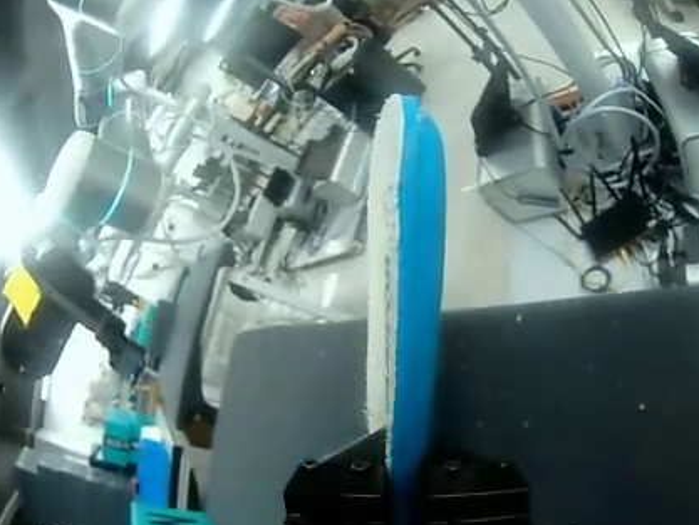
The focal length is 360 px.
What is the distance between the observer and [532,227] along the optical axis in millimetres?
977

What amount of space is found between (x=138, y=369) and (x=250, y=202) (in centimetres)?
340.3

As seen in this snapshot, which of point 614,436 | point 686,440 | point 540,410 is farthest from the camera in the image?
point 540,410

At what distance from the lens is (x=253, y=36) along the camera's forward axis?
1.74m

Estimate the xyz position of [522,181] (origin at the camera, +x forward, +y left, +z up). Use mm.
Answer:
(833, -441, 222)

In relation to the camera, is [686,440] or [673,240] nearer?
[686,440]

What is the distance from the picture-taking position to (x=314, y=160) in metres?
1.90

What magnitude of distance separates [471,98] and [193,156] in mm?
2937

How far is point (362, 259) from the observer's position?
1.84 metres

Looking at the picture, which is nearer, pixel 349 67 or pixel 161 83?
pixel 349 67

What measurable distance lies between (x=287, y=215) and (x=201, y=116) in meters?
0.90

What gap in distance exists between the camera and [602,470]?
12.2cm

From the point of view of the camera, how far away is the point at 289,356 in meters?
0.45

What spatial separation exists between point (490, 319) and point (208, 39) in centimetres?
588.9

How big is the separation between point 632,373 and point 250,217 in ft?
10.34

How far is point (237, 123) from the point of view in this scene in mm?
1879

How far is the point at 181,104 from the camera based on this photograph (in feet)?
5.42

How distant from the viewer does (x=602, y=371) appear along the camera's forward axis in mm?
147

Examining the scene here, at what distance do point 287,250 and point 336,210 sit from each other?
62.7 centimetres

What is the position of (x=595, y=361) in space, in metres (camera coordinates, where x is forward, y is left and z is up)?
(0.153, -0.133, -0.051)

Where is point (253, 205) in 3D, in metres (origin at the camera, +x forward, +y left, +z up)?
(3.216, 0.900, 0.541)

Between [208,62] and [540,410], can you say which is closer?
[540,410]

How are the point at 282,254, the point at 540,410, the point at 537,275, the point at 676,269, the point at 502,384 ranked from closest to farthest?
1. the point at 540,410
2. the point at 502,384
3. the point at 676,269
4. the point at 537,275
5. the point at 282,254
